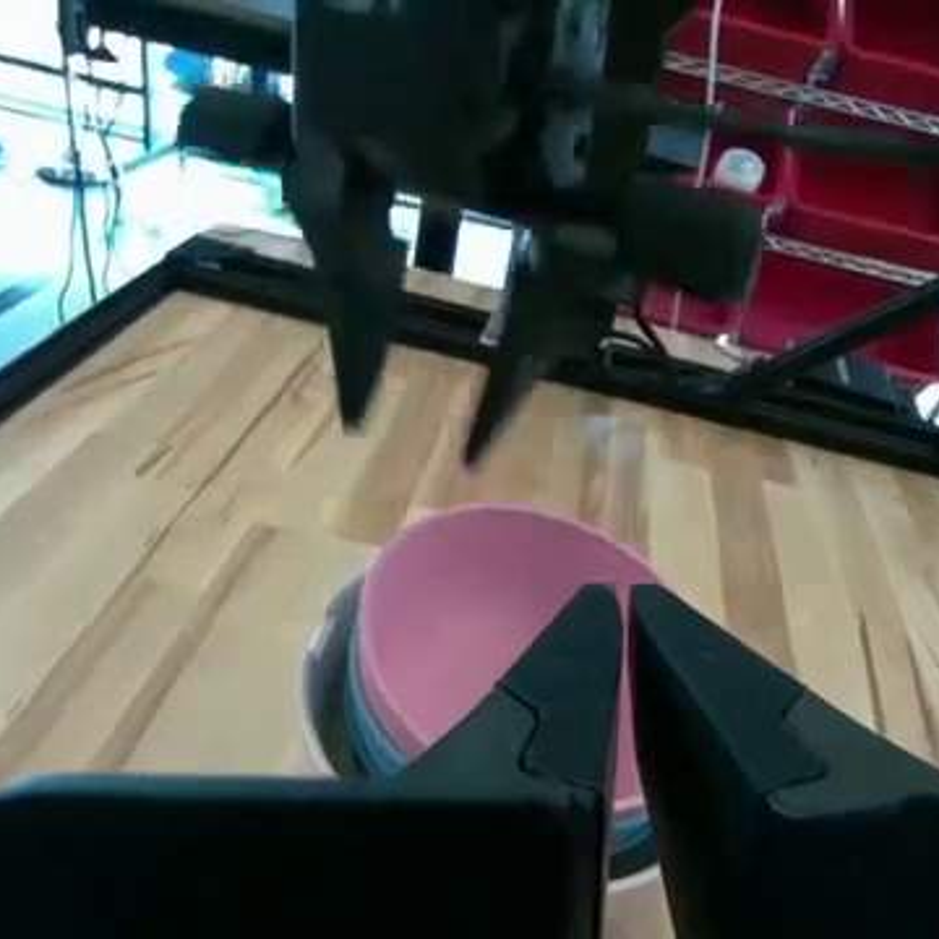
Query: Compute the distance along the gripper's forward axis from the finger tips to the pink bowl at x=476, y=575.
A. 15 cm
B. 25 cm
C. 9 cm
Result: B
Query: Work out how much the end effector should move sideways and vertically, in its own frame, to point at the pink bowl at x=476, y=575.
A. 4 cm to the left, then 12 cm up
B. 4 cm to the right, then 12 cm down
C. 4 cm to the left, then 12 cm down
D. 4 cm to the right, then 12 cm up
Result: C
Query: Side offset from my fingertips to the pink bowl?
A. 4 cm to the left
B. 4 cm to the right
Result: A
